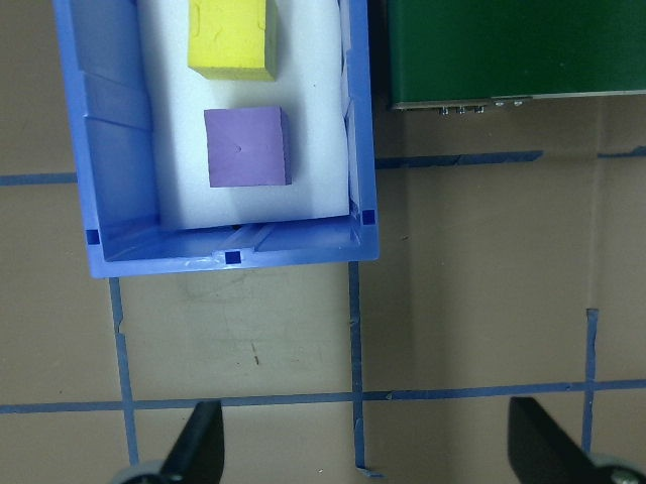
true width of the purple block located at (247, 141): 0.064 m.
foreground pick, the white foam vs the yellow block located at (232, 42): The yellow block.
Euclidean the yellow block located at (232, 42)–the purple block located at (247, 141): 0.076 m.
